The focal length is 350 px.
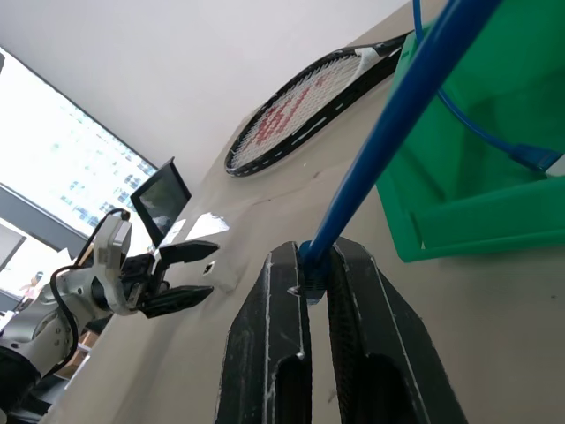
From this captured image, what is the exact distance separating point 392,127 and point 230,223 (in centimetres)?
44.9

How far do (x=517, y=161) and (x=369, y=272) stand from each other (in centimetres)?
17.7

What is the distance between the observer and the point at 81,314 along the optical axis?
0.389 meters

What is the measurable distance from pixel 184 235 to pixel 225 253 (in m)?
0.216

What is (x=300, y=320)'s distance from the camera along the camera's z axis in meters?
0.063

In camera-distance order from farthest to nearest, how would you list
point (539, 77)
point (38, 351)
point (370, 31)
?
point (370, 31) → point (38, 351) → point (539, 77)

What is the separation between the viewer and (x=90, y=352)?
600 millimetres

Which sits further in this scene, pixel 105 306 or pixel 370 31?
pixel 370 31

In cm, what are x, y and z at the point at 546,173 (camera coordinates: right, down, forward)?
(13.8, -2.0, 17.7)

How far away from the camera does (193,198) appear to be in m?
0.759

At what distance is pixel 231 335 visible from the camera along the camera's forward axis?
0.065 meters

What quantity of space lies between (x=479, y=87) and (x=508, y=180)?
9.7 cm

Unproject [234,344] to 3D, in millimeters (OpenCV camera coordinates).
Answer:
(-8, 24, 62)

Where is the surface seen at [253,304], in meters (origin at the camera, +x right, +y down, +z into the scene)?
(-0.005, 0.018, 0.069)

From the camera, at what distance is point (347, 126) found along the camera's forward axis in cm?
43.2

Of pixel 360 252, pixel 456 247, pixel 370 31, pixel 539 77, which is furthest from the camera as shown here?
pixel 370 31

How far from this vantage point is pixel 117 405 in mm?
384

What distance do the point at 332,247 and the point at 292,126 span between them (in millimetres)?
491

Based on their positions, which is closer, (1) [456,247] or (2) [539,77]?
(1) [456,247]

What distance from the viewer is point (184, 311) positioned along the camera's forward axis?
420 millimetres

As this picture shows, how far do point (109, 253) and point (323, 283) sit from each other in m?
0.318

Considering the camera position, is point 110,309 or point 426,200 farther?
point 110,309

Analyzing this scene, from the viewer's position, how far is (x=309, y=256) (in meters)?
0.084
